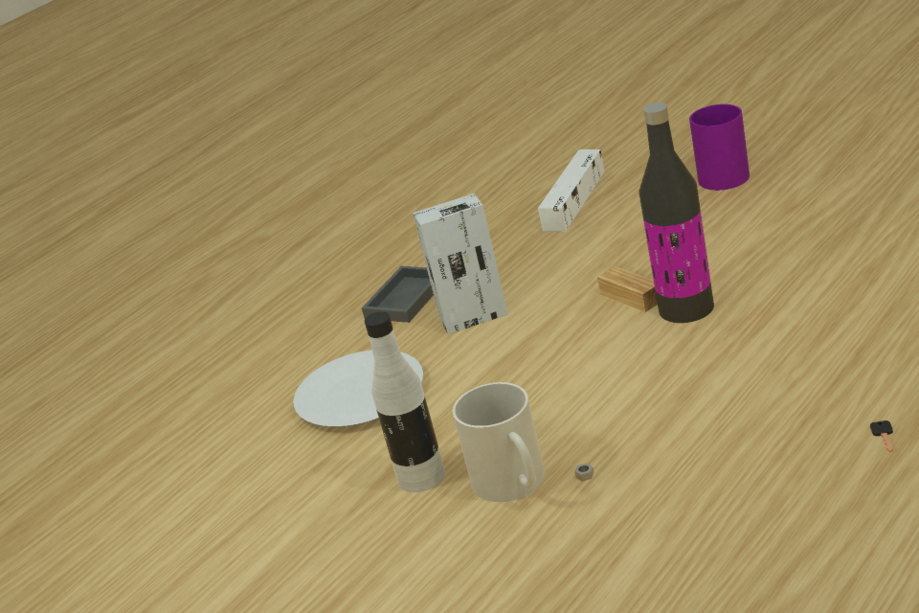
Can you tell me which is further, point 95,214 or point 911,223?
point 95,214

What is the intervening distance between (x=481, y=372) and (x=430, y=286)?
24.5cm

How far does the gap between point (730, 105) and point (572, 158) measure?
0.274 meters

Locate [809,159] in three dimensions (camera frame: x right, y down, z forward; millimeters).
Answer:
(555, -233, 2272)

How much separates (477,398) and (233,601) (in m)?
0.368

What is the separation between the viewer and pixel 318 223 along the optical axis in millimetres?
2454

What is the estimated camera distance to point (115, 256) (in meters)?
2.516

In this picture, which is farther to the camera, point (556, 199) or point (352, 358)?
point (556, 199)

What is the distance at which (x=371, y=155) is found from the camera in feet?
8.725

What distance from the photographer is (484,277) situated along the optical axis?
201.7cm

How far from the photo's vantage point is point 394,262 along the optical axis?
2.268m

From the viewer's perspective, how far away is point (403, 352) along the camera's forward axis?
1993 millimetres

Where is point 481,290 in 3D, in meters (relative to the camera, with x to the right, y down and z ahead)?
(0.030, -0.022, 2.025)

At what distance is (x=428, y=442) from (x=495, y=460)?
0.099 meters

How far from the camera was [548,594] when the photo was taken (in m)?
1.532

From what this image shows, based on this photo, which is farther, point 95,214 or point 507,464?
point 95,214

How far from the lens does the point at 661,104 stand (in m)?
1.824
